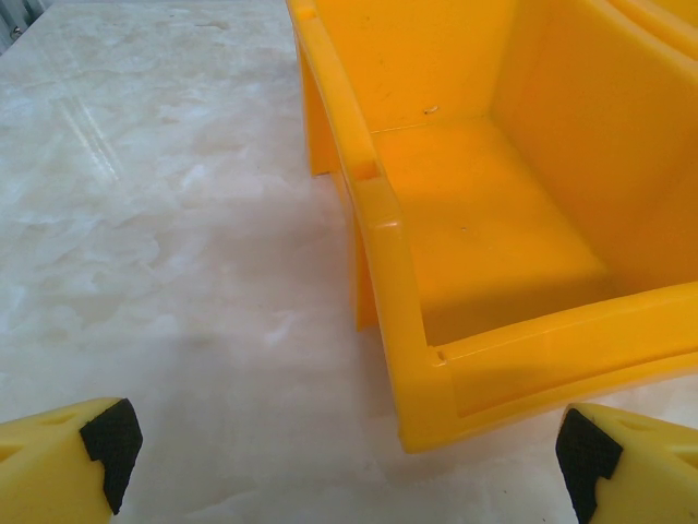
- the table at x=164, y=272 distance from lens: 189 mm.
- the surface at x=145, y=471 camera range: 140 mm.
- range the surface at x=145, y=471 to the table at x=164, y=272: 82 mm.
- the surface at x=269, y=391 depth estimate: 155 mm.
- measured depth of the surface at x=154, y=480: 138 mm.
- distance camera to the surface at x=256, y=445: 144 mm.
